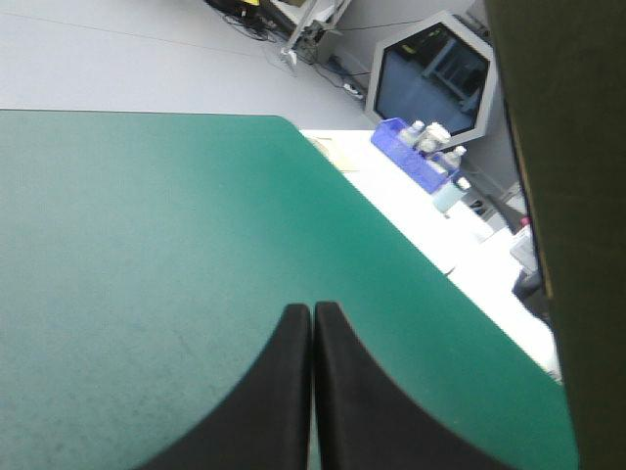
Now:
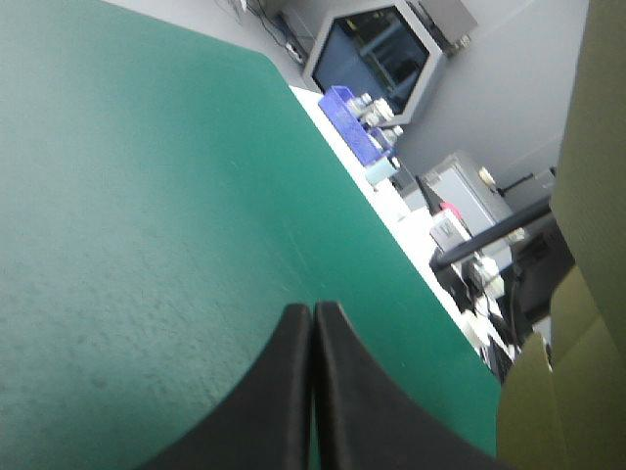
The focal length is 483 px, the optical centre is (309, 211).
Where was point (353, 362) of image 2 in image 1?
on the gripper
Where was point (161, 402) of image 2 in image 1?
out of view
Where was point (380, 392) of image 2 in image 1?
on the gripper
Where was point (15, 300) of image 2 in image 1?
out of view
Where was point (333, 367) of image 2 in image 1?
on the gripper
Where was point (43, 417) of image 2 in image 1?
out of view
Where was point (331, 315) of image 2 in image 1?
on the gripper
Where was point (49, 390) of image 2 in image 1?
out of view
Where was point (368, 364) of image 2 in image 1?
on the gripper
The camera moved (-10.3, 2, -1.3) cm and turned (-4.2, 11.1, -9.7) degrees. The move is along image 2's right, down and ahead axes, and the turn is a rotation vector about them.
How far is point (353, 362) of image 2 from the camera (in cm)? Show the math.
Match in image 1: it moves with the camera, so can't triangulate
Depth by eye ≈ 8.7 cm
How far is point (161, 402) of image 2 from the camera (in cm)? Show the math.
Match in image 1: out of view, so can't triangulate
Depth by eye ≈ 28.9 cm
